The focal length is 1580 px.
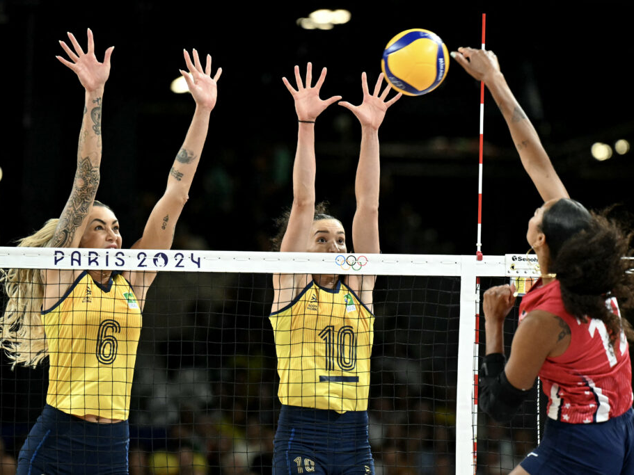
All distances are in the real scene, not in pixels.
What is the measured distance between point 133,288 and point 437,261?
1908mm

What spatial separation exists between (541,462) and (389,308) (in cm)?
1801

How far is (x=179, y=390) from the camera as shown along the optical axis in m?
20.0

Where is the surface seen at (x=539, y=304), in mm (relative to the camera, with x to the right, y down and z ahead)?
(1008, 302, 7138)

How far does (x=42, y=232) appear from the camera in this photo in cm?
1006

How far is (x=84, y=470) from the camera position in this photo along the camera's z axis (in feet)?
29.6

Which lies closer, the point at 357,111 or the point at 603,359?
the point at 603,359

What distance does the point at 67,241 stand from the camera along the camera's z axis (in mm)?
9583

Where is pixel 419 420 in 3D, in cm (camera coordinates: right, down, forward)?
(127, 228, 1965)

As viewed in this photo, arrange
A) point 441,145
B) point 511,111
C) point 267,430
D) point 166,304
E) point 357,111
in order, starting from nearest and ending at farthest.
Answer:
point 511,111, point 357,111, point 267,430, point 166,304, point 441,145

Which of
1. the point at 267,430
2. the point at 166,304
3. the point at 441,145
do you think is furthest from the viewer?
the point at 441,145

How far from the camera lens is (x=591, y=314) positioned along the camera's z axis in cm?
698

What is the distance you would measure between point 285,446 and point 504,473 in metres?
9.72

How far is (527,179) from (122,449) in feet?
66.5

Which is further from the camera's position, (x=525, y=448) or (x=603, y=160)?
(x=603, y=160)

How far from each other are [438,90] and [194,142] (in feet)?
50.8

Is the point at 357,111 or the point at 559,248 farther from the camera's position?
the point at 357,111

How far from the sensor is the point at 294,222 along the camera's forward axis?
9977 millimetres

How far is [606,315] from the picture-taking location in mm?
7043

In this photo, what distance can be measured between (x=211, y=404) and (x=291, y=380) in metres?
12.3

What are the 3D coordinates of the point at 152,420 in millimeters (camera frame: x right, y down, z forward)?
(-2049, 2284, 19693)

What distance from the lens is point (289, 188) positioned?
2513 centimetres

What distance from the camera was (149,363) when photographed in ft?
75.6
